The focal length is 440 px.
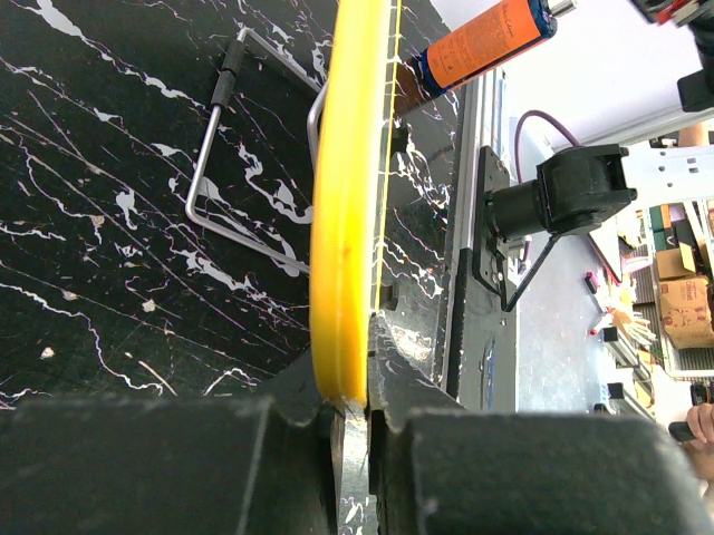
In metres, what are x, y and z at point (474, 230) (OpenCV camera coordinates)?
(0.133, -0.048, 0.500)

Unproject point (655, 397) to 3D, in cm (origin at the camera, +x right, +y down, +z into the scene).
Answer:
(65.3, 27.7, 94.7)

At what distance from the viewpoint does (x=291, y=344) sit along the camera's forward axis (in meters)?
0.288

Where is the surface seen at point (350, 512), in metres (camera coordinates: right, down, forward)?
(-0.005, 0.164, 0.295)

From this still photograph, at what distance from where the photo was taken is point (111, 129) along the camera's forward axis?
0.228 meters

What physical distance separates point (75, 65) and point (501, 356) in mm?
462

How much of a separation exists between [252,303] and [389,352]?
18.0 cm

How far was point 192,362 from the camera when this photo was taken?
0.777ft

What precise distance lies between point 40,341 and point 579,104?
2.833ft

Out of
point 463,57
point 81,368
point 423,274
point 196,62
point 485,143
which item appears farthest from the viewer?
point 485,143

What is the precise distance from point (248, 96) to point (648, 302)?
323.7cm

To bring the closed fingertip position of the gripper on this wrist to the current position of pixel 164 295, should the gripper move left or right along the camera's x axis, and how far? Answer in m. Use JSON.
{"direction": "left", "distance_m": 0.102}

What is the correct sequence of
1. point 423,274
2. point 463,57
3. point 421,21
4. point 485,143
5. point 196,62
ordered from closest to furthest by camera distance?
point 196,62, point 423,274, point 463,57, point 421,21, point 485,143

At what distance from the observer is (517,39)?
0.434 meters

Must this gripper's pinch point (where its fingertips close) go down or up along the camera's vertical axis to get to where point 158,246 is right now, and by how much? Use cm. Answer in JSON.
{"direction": "up", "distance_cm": 3.3}

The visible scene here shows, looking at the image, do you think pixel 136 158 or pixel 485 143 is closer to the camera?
pixel 136 158

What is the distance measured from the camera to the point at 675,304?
8.925 ft

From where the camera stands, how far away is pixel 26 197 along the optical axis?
0.639ft

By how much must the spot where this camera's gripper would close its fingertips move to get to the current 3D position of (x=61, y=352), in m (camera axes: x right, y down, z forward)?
(-0.132, 0.017, 0.044)

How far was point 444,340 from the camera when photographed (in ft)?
1.409

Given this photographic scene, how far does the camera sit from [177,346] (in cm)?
23.2

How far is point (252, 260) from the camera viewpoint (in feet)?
0.912

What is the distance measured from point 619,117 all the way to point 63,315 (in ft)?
2.965

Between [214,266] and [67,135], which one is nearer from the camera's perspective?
[67,135]

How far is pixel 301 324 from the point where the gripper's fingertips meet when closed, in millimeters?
154

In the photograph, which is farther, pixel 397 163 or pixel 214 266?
pixel 397 163

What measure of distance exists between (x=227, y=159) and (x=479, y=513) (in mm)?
279
